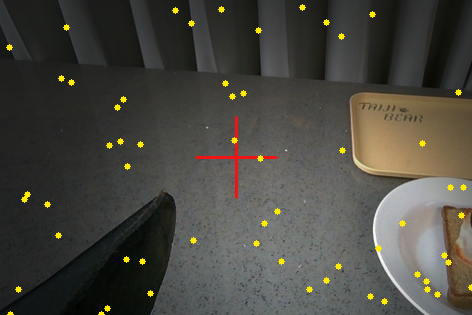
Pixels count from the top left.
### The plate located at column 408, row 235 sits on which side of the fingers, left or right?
right

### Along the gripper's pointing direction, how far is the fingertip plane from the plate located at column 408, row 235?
203 millimetres

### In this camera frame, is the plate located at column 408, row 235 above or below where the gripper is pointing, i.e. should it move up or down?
down

